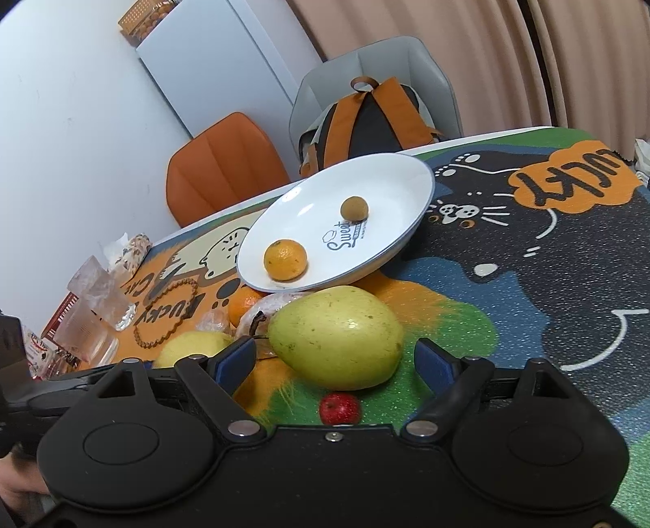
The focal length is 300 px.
- The spot at (x=110, y=256) — depth?
- 599 mm.
- Tell me the distance from the camera to the spot at (x=251, y=242).
- 316 mm.
- Find the distance between the spot at (x=279, y=32) and the camera.
- 859 mm.
